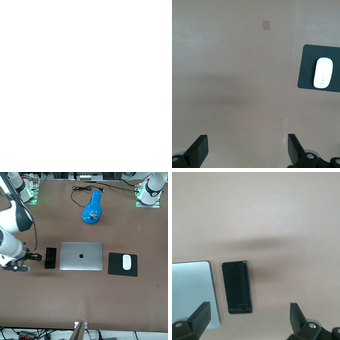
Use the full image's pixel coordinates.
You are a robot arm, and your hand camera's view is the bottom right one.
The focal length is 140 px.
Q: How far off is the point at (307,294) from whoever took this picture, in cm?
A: 38.5 centimetres.
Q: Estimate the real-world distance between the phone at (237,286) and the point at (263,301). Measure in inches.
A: 3.6 inches.
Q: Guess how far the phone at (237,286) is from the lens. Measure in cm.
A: 38.3 centimetres.
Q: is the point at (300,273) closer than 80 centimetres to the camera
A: Yes.
